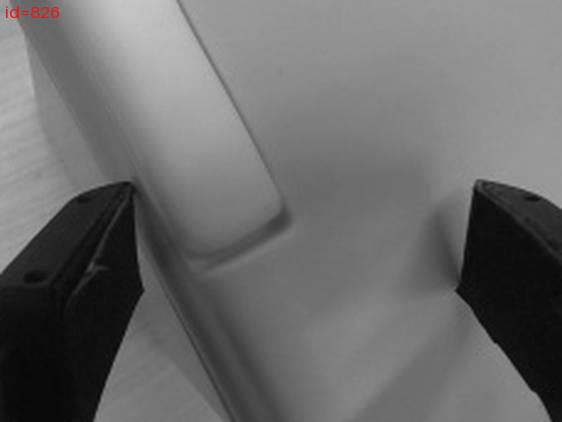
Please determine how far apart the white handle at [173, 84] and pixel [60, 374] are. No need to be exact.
47 mm.
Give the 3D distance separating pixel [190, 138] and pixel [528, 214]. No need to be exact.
56 mm.
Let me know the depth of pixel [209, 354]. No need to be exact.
100 mm.
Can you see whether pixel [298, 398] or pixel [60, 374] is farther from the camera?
Pixel [298, 398].
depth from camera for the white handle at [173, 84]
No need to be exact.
87 mm.
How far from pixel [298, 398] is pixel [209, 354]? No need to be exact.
18 mm.
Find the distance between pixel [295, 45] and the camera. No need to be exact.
98 mm.
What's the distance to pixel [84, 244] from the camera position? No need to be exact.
77 mm.
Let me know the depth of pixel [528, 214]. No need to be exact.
87 mm.
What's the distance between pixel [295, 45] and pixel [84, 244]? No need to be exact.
52 mm.
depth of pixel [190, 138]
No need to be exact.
88 mm.
